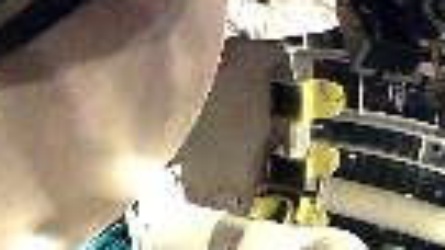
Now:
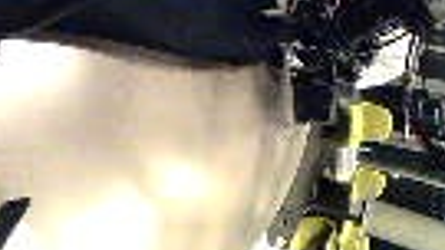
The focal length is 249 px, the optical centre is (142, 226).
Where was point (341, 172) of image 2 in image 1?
[295, 149]
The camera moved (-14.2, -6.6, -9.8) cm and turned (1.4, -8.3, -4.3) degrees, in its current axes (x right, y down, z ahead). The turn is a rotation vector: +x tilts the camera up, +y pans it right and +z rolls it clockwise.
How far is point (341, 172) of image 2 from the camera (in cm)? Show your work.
In image 1: (295, 149)
Lens distortion: too large to triangulate
Depth by eye ≈ 291.7 cm
